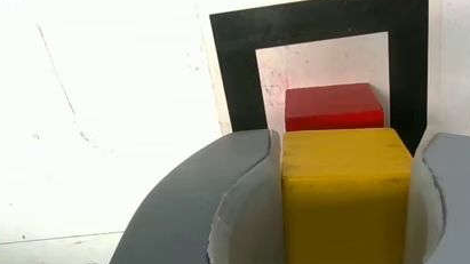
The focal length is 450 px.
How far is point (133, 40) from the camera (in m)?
0.207
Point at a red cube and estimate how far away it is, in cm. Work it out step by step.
Location: (334, 108)
Opposite edges: (285, 109), (382, 104)
Span in the image = √((382 − 285)² + (109 − 104)²) = 97 px
Physical span ≈ 4.0 cm
Distance = focal length × physical span ÷ span in the image = 450 × 4.0 ÷ 97 = 18.6 cm
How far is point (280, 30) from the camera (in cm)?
20.4
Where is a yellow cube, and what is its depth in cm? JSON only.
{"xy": [345, 204], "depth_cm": 11.7}
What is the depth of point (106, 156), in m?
0.235
